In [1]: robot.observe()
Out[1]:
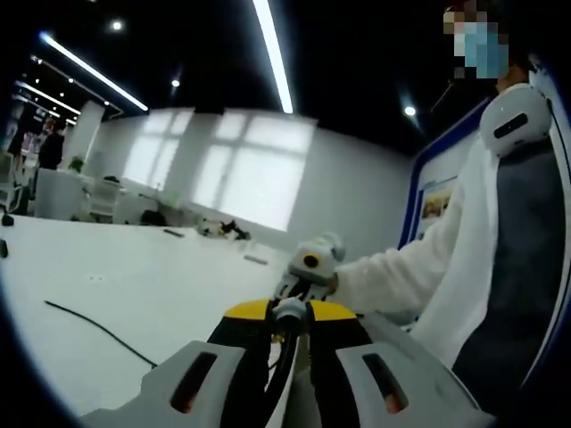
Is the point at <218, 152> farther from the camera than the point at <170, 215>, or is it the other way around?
the point at <218, 152>
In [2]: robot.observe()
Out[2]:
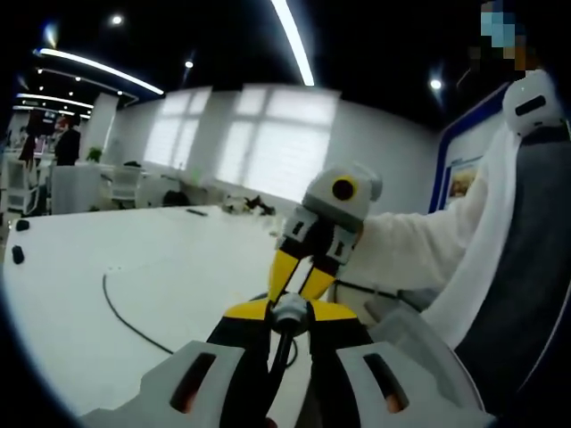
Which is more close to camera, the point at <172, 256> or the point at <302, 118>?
the point at <172, 256>
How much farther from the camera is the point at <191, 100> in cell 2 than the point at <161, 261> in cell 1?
2.10m
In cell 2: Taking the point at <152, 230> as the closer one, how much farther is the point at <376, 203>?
1.53m
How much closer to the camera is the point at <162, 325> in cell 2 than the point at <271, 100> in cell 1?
2.32m
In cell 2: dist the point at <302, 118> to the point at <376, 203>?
1.55m
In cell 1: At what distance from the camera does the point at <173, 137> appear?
2.81m
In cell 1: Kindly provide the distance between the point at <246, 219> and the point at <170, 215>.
1.08m
